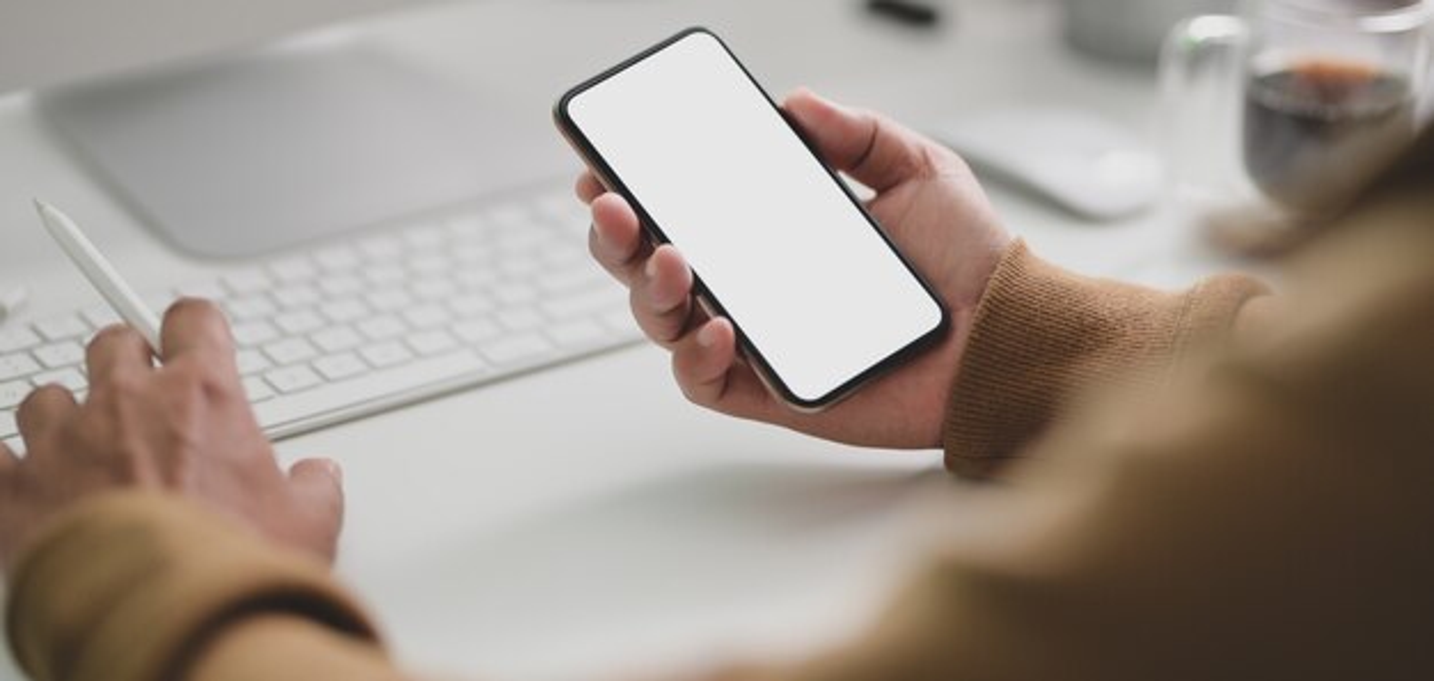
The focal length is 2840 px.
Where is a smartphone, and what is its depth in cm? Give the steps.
Pixel: (752, 216)
Edge pixels: (615, 69), (885, 368)
Size in pixels = sqrt((885 - 615)^2 + (368 - 69)^2) = 403 px
Real size ≈ 15.5 cm
Depth = focal length * real size / size in pixels = 2840 * 15.5 / 403 = 109.2 cm
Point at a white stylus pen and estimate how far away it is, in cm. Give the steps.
Pixel: (101, 274)
Edge pixels: (37, 200), (159, 351)
Size in pixels = sqrt((159 - 37)^2 + (351 - 200)^2) = 194 px
Real size ≈ 7.0 cm
Depth = focal length * real size / size in pixels = 2840 * 7.0 / 194 = 102.5 cm
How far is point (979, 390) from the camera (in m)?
1.085
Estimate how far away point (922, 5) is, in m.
1.496
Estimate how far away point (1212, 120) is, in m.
1.391
